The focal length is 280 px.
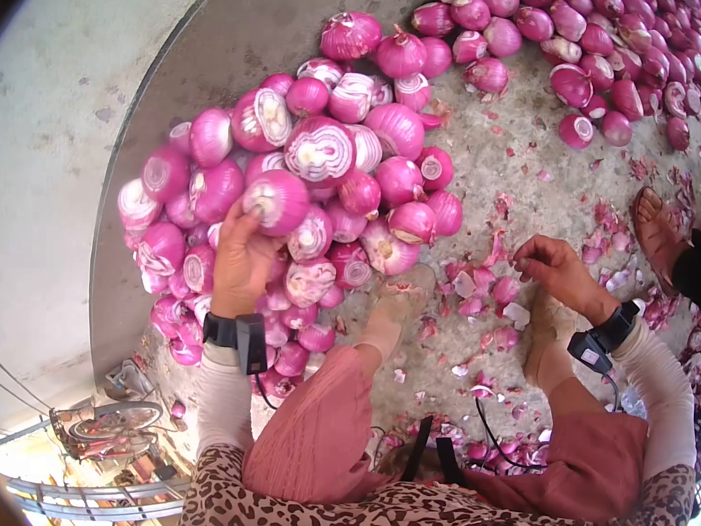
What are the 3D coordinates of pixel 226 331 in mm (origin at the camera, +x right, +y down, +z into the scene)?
(-144, 79, 296)

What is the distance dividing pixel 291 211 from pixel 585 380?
682 mm

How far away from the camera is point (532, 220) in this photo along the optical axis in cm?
41.6

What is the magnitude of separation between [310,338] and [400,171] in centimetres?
36.2

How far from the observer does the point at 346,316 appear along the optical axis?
1.953ft

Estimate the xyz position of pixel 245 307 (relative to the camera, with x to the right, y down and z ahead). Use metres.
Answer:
(-0.123, 0.051, 0.308)

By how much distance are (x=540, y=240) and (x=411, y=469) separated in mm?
397

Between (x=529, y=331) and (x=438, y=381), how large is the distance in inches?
8.67

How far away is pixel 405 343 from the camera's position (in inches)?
21.86

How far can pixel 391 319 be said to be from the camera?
19.15 inches

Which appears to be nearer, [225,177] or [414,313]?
[225,177]

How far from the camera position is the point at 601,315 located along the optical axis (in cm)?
22.0

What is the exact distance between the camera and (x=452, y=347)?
0.521 meters

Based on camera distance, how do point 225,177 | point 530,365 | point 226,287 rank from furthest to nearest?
point 530,365 > point 225,177 > point 226,287

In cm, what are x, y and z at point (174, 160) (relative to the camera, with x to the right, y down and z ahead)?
(-27.0, -15.3, 34.4)

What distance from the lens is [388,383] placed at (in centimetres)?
59.2

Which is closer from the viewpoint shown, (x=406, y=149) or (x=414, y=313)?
(x=406, y=149)

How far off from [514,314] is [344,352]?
1.143 feet

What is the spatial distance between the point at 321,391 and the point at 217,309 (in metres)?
0.150

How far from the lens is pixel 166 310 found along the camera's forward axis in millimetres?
463

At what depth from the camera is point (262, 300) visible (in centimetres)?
48.5

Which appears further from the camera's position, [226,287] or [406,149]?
[406,149]

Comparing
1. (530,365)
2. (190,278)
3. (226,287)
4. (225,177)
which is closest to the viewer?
(226,287)
